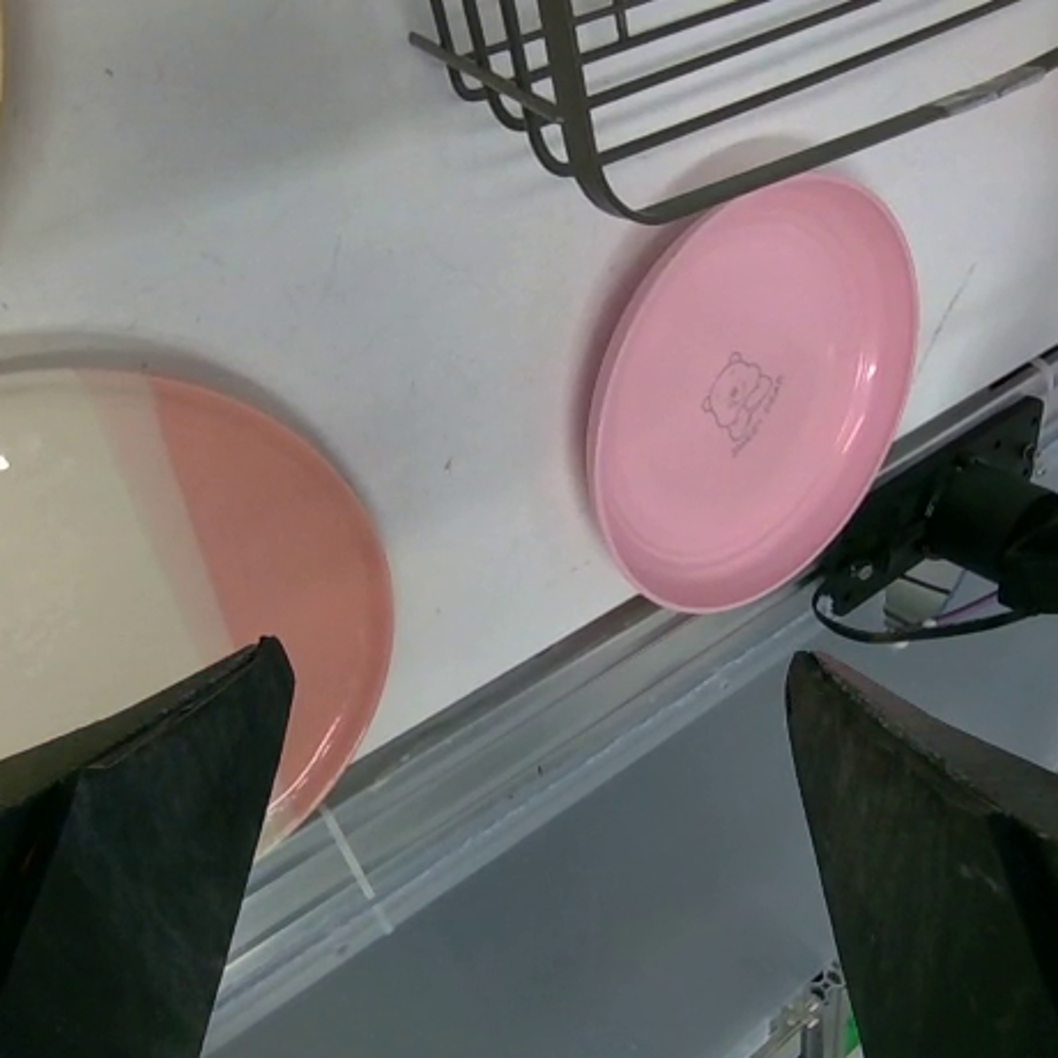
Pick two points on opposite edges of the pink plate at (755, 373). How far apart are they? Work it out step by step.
Actual size ≈ 19.7 cm
Edges: (666, 606), (836, 179)
Size in the image = √((836 - 666)² + (606 - 179)²) = 460 px
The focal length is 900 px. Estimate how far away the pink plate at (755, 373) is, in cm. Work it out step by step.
Depth = focal length · actual size / size in the image = 900 · 19.7 / 460 = 38.5 cm
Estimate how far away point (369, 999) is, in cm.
44.2
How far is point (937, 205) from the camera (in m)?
0.453
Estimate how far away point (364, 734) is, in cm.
35.7
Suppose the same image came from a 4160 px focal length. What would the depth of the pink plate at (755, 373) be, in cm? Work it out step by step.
Depth = focal length · actual size / size in the image = 4160 · 19.7 / 460 = 178.2 cm
